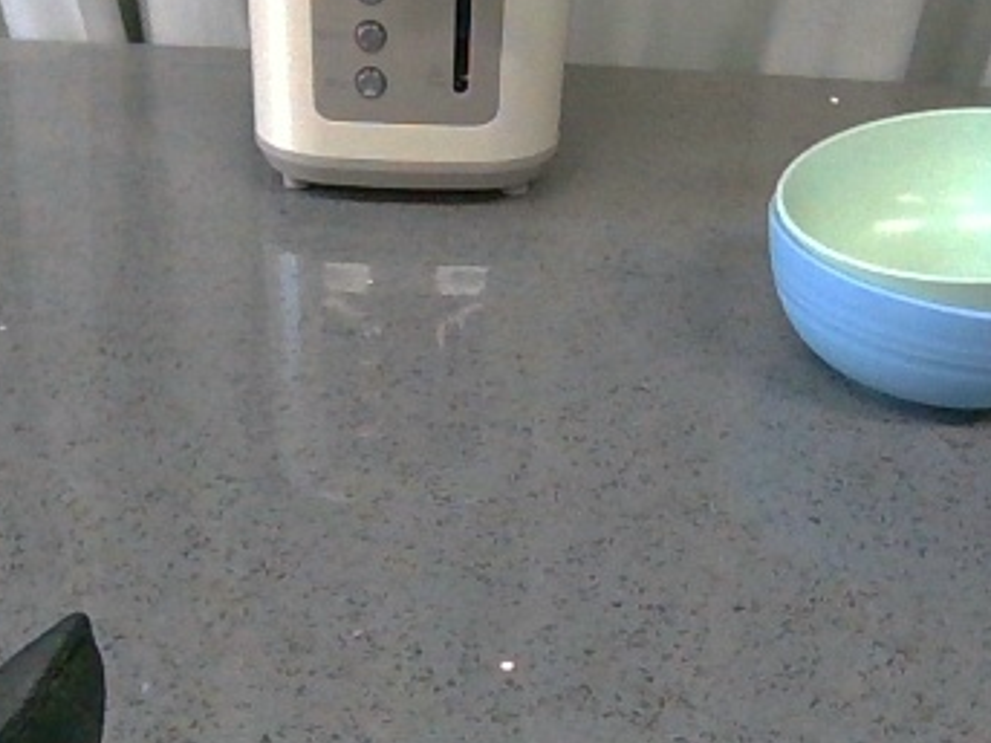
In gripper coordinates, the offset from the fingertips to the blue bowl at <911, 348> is 140 mm right, 102 mm down and 264 mm forward.
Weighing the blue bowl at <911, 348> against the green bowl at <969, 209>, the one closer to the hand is the blue bowl.
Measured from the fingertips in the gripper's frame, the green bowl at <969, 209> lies 196 mm right, 91 mm down and 367 mm forward.
